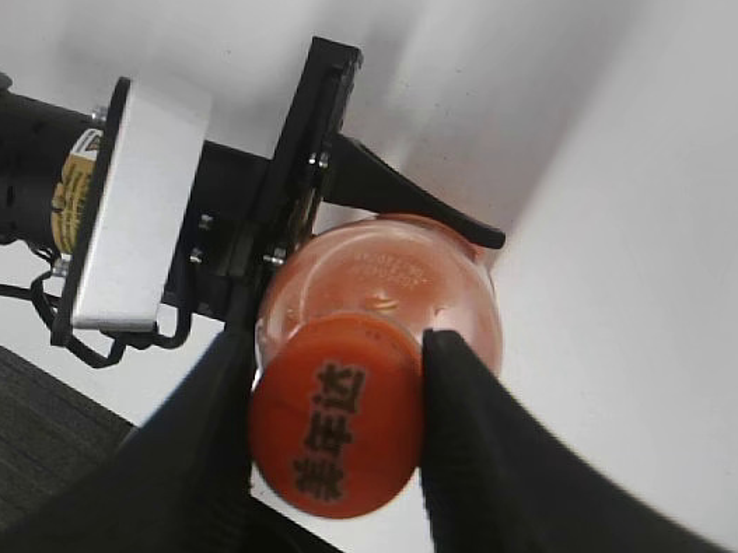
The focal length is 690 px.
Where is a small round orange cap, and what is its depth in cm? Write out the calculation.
Location: (335, 408)
Endpoints: (336, 314), (336, 517)
Apparent span = 517 - 314 = 203 px
True span ≈ 3.2 cm
Distance from the camera = focal length · true span / apparent span = 690 · 3.2 / 203 = 10.9 cm
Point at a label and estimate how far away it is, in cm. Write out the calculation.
Location: (70, 193)
Endpoints: (57, 249), (86, 130)
Apparent span = √((86 - 57)² + (249 - 130)²) = 122 px
True span ≈ 4.6 cm
Distance from the camera = focal length · true span / apparent span = 690 · 4.6 / 122 = 26.0 cm
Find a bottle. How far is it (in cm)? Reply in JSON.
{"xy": [394, 296], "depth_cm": 14.6}
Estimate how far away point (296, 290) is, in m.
0.158
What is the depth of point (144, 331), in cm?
19.4
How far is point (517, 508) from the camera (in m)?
0.069
